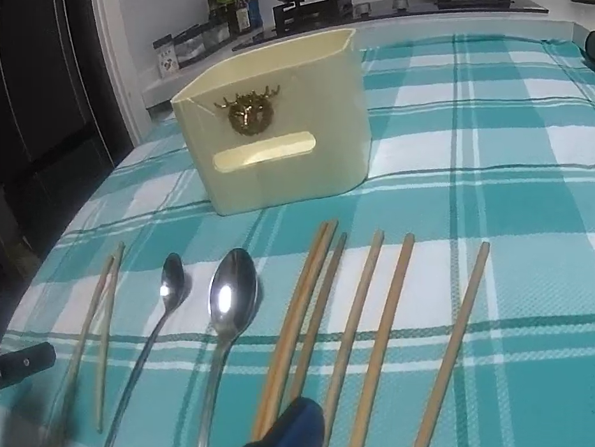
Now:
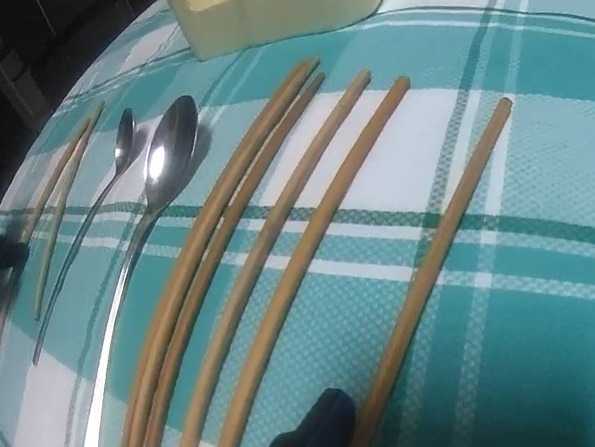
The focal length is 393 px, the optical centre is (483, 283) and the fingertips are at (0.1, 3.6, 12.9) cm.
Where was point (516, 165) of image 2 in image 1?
[501, 286]
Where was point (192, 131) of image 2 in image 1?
[253, 277]
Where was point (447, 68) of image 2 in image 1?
[437, 223]
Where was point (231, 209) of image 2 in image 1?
[306, 336]
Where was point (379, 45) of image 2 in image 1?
[381, 207]
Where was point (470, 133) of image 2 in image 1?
[466, 269]
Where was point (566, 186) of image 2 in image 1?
[535, 293]
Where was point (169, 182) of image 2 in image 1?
[240, 318]
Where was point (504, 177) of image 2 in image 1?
[496, 295]
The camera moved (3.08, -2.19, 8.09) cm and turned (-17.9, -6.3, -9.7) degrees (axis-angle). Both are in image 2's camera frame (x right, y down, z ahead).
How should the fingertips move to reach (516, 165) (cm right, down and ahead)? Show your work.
In image 1: (501, 286)
Lens distortion: small
Corrected for the turn = (501, 286) rotated by (17.9, 6.3, 9.7) degrees = (557, 166)
Disparity in x = 557 - 516 = 41 px
Pixels from centre = 557 - 483 = 74 px
Depth = (focal length * move right - pixels from centre * move ahead) / disparity = (393 * 3.08 - 74 * 8.09) / 41 = (1210.44 - 598.66) / 41 = 611.78 / 41 = 14.9 cm
Right of the camera ~ 1.3 cm
Down from the camera ~ -4.7 cm
From the fingertips = (right, down, depth) - fingertips = (1.3, -4.7, 14.9) - (0.1, 3.6, 12.9) = (1.2, -8.3, 2.0) cm
Is that point where the fingertips would close? no
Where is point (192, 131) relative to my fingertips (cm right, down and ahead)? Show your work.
In image 1: (253, 277)
Lens distortion: too large to triangulate
Depth by eye ~ 15.2 cm
Right of the camera ~ -15.3 cm
Down from the camera ~ -8.0 cm
From the fingertips = (right, down, depth) - fingertips = (-15.3, -8.0, 15.2) - (0.1, 3.6, 12.9) = (-15.4, -11.6, 2.3) cm
Is that point where the fingertips would close? no
